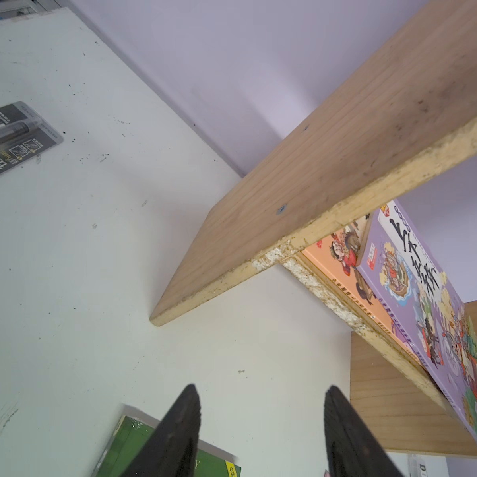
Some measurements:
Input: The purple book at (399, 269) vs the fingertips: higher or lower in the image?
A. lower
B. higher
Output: B.
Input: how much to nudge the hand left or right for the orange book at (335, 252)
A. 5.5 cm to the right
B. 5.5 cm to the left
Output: A.
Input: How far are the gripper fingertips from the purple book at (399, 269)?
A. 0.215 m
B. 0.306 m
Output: A.
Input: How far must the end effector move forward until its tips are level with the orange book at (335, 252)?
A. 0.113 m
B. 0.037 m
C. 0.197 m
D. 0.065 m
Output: A.
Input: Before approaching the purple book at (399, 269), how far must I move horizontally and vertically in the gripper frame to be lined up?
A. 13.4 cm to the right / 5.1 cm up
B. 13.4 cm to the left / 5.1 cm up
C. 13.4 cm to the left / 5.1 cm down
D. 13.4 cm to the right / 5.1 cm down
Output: D.
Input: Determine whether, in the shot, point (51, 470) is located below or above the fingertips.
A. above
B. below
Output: B.
